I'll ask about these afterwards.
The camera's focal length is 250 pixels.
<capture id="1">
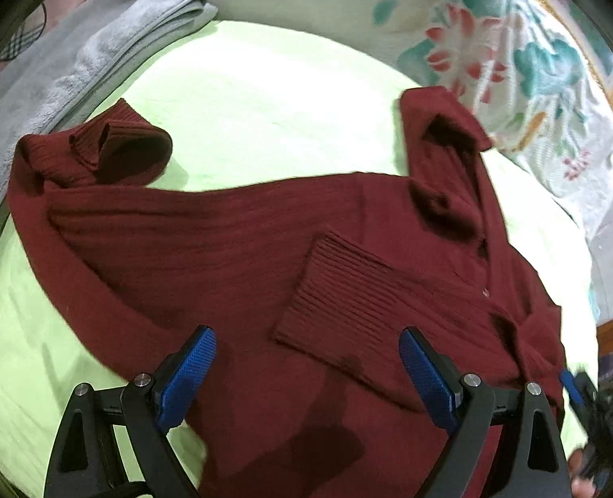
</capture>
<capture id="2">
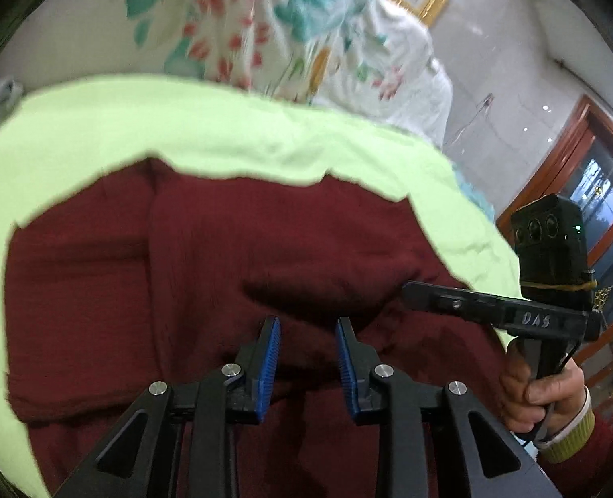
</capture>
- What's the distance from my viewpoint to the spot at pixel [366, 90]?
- 21in
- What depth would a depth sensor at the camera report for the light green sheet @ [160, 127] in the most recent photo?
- 10in
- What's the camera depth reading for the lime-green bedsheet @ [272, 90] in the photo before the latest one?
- 9in
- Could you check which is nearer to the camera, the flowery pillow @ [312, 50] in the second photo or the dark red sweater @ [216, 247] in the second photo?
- the dark red sweater
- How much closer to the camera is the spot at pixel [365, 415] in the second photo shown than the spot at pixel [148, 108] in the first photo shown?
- 4in
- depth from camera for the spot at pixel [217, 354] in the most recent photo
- 5in
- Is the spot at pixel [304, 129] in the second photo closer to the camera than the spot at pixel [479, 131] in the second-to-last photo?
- no
